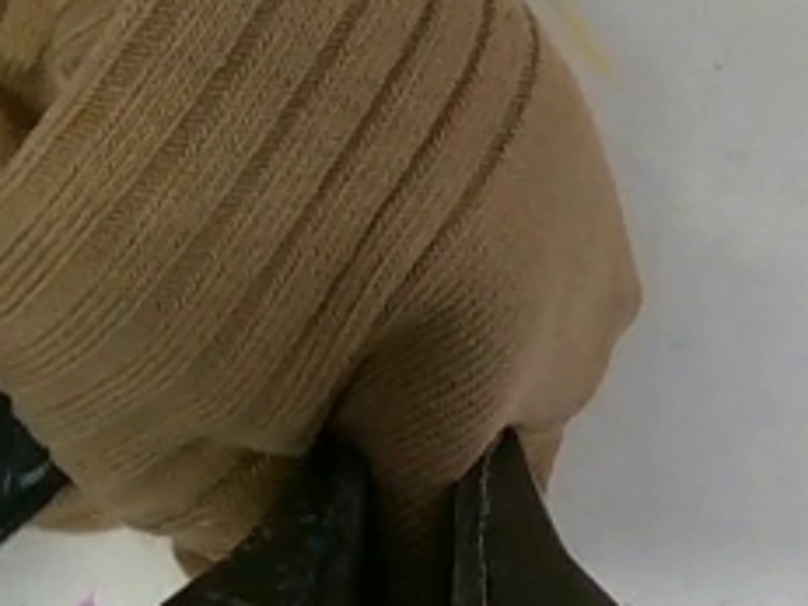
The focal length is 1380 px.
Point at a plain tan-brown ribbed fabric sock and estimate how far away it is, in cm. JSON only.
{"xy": [267, 148], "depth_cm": 11.7}
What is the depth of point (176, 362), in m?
0.123
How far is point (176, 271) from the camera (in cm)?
11.9
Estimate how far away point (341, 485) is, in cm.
12.3
